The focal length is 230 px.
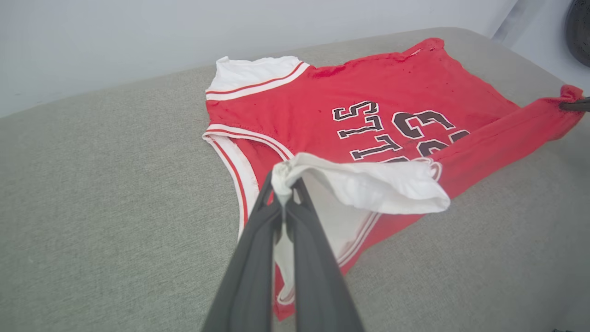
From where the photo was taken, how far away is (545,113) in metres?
0.25

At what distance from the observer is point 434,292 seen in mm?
193

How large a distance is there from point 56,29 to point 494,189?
0.73m

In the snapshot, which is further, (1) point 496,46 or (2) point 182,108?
(1) point 496,46

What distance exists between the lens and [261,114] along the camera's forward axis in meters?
0.29

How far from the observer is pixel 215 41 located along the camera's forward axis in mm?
518

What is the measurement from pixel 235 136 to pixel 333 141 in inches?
4.57

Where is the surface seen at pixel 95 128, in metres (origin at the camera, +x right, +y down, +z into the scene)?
(-0.256, -0.037, 0.280)

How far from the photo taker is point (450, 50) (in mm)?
442

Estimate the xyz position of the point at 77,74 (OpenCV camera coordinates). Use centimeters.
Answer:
(-45.6, -17.5, 45.2)

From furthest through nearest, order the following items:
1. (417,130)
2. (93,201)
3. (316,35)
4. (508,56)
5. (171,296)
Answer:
(316,35)
(508,56)
(417,130)
(93,201)
(171,296)

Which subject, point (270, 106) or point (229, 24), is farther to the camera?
point (229, 24)

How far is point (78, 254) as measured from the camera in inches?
7.38

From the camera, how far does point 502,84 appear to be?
14.61 inches

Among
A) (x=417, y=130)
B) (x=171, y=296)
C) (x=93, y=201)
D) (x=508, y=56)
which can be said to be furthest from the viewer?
(x=508, y=56)

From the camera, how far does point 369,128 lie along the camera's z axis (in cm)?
28.6

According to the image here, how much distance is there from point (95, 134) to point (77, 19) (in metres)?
0.29

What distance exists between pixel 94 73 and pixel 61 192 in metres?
0.38

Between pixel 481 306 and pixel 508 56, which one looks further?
pixel 508 56

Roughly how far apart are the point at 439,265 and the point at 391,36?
46.0cm

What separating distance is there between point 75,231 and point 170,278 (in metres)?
0.11

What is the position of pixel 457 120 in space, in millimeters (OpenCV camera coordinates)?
(223, -51, 305)

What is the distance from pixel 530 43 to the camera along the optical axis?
900 mm
